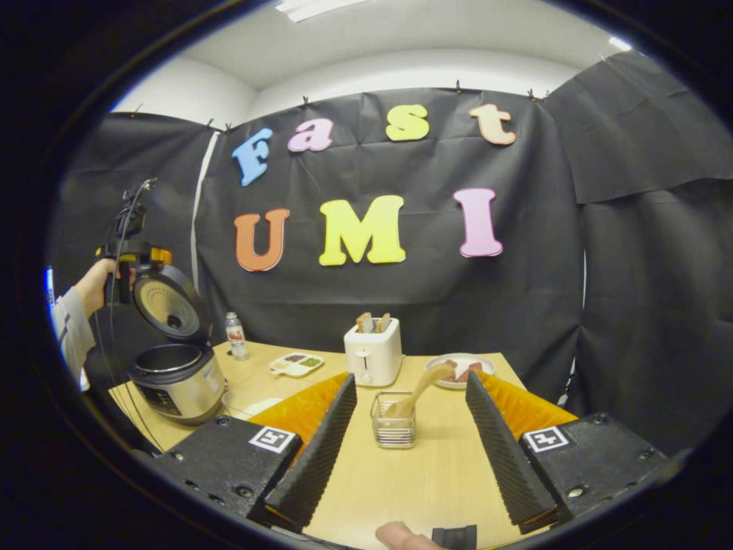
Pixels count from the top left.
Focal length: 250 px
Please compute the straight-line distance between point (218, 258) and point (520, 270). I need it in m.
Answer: About 1.398 m apart.
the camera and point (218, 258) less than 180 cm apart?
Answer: Yes.
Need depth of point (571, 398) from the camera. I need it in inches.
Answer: 27.2 in.
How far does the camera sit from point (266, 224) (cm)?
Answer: About 108.7 cm from the camera.
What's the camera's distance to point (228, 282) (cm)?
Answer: I'd say 110.9 cm.
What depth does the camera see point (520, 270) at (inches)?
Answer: Its depth is about 31.4 in.
